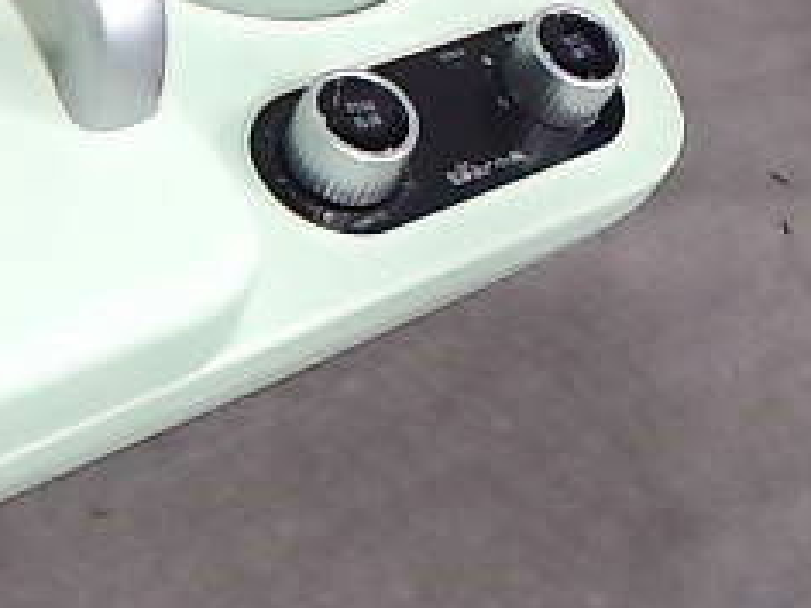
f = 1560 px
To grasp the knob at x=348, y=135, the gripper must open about 34 millimetres.
